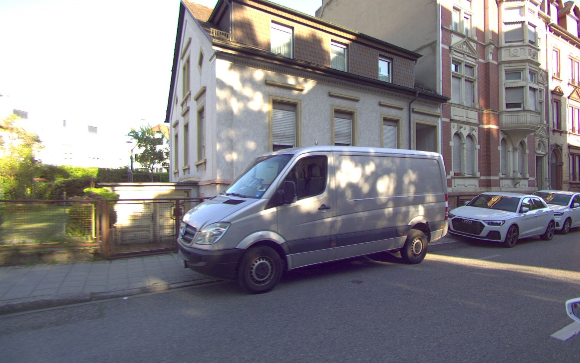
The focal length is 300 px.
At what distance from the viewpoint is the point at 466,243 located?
852 centimetres

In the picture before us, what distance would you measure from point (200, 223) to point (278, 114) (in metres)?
7.42

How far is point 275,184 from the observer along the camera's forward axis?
4.61 m

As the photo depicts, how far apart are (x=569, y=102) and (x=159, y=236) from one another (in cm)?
3196

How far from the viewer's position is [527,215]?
8.83 metres

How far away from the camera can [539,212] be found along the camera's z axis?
30.4ft

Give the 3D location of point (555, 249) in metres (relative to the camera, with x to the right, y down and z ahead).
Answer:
(6.75, 1.61, 7.61)

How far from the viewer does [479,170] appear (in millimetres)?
17601

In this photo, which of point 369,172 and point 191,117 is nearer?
point 369,172

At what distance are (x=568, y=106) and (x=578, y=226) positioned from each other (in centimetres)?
1821

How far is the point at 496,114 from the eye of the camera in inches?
714

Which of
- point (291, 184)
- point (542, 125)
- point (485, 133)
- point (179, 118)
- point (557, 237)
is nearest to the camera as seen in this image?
point (291, 184)

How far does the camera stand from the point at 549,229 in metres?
9.84

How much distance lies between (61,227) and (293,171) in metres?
6.08

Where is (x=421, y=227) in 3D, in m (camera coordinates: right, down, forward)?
(3.05, 0.99, 6.99)

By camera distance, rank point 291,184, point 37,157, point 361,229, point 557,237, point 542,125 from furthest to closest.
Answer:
point 542,125 > point 37,157 > point 557,237 > point 361,229 > point 291,184

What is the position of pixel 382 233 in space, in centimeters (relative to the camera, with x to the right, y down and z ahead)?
(175, 93, 579)

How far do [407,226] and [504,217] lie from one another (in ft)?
13.1

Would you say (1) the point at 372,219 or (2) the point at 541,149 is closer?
(1) the point at 372,219

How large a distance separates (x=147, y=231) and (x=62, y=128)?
115ft

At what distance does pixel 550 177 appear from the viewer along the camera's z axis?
2344 centimetres

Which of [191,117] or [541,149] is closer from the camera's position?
[191,117]

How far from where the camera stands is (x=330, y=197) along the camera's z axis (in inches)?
200
